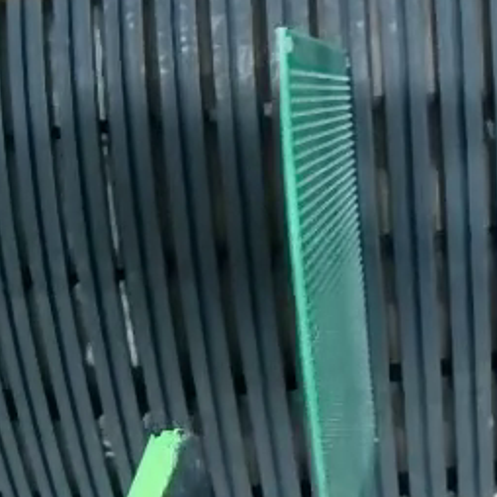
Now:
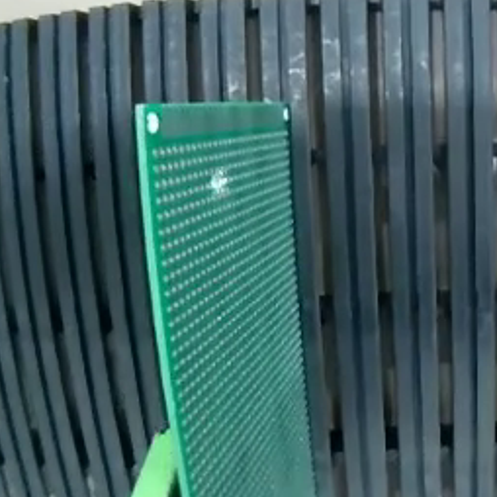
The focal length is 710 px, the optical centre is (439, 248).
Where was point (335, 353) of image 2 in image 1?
[393, 286]
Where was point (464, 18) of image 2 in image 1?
out of view
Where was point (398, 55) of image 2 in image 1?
[448, 10]
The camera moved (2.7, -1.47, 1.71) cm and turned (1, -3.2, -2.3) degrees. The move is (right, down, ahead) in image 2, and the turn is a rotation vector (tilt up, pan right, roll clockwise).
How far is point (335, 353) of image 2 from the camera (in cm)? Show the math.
In image 1: (393, 286)
Lens distortion: small
With the camera's turn undone = (393, 286) rotated by (-1, 3.2, 2.3) degrees = (431, 297)
Shift in x = 431 - 335 = 96 px
Pixels from centre = 431 - 439 = -8 px
Depth = (focal length * move right - pixels from centre * move ahead) / shift = (710 * 2.7 - (-8) * 1.71) / 96 = (1917 - (-13.68)) / 96 = 1930.68 / 96 = 20.1 cm
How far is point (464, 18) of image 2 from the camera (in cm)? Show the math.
In image 1: out of view, so can't triangulate
Depth ≈ 17.9 cm
